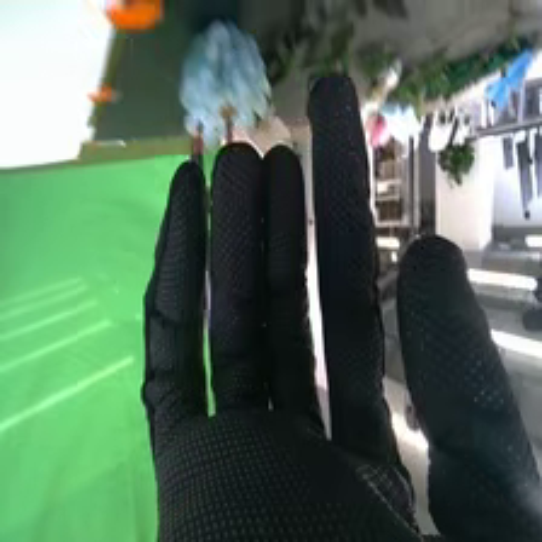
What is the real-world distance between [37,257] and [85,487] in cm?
53.9

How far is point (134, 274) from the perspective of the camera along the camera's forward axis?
3.904 feet

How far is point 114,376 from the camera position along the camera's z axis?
3.767ft

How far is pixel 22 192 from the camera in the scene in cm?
94.2

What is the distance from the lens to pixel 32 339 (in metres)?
0.97

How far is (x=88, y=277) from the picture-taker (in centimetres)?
107.4

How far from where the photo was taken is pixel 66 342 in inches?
40.62

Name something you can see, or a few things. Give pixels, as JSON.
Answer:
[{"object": "pale blue-white bloom", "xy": [226, 78]}]

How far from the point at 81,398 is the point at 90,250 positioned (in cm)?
33.0

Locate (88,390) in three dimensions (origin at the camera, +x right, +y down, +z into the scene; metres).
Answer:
(-0.742, 0.274, 1.086)

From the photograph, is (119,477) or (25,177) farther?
(119,477)

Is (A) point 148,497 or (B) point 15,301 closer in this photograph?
(B) point 15,301

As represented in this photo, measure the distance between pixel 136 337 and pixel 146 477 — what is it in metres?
0.38

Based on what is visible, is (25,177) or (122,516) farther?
(122,516)

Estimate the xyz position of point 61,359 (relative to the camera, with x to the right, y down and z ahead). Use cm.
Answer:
(-80.1, 19.1, 102.3)

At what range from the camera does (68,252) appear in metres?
1.03

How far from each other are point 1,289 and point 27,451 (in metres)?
0.33

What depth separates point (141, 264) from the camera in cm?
120.8
